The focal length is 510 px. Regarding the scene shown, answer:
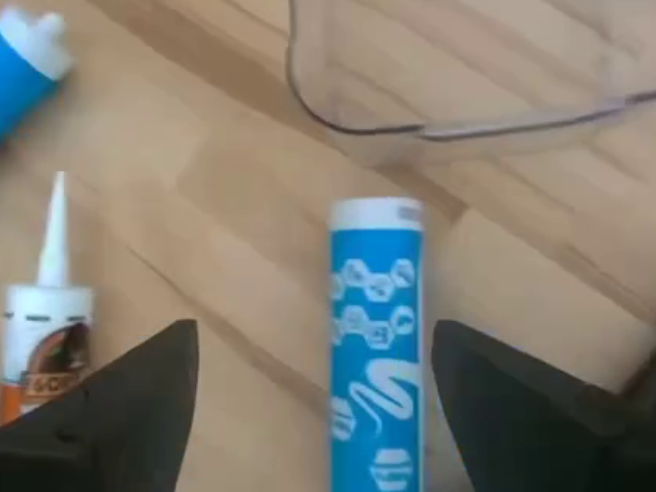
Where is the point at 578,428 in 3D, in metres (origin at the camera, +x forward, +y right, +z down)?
(0.067, 0.031, 0.023)

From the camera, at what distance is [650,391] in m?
0.268

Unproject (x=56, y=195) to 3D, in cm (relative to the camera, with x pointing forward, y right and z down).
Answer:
(29.0, -16.5, -3.1)

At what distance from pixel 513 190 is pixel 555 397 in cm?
23.3

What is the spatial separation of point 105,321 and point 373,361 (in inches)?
6.90

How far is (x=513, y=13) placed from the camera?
0.295m

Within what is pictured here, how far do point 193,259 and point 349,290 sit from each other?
0.110 m

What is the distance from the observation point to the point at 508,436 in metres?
0.082

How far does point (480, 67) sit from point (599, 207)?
0.100m

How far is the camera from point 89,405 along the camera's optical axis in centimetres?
6.3

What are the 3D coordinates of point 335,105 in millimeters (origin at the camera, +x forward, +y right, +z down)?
(302, 4, -83)

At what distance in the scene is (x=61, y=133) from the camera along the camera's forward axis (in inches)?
12.44

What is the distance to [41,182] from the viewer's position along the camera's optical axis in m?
0.315

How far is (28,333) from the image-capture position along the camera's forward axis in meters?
0.262

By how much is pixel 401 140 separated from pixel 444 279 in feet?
0.271

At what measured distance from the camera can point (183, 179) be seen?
0.309 metres

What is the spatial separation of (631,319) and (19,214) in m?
0.371

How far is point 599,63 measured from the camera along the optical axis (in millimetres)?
289
